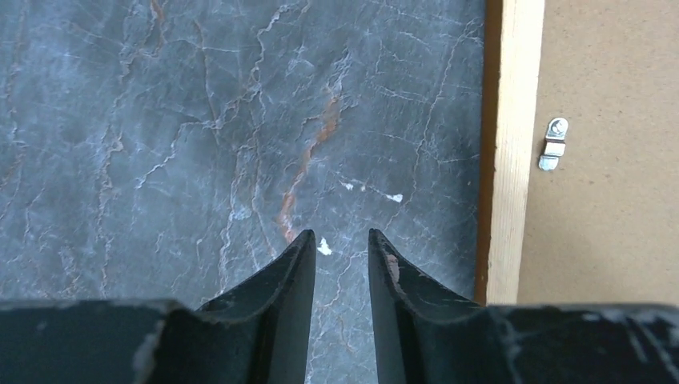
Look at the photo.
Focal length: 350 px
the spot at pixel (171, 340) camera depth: 1.3 in
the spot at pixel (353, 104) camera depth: 6.2 in
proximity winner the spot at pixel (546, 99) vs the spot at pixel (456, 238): The spot at pixel (546, 99)
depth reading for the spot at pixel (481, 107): 6.1 in
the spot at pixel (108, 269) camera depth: 8.0 in
